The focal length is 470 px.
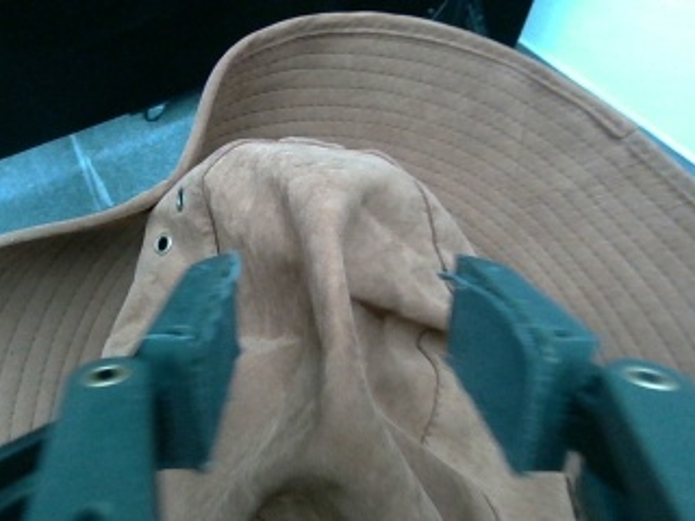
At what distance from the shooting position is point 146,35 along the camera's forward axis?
3.666 feet

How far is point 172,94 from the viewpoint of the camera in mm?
1296

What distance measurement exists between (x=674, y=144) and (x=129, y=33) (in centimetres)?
151.4

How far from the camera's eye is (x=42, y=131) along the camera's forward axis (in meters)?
1.164

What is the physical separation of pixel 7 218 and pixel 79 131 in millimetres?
310

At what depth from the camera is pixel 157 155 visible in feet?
4.435

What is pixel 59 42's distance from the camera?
1.014 meters

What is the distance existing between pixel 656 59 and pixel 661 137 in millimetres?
221

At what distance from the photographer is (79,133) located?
1356 mm

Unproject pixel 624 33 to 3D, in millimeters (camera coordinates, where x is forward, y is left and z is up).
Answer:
(1409, -780, 645)

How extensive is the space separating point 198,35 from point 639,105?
4.187 feet

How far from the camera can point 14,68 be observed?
1.000 m

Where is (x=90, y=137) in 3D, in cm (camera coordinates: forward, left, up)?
(135.5, 77.8, 37.2)

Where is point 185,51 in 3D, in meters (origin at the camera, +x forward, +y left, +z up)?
(1.208, 0.428, 0.554)

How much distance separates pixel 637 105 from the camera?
4.827 feet

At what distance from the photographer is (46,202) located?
123.4 cm

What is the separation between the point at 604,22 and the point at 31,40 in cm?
152.5
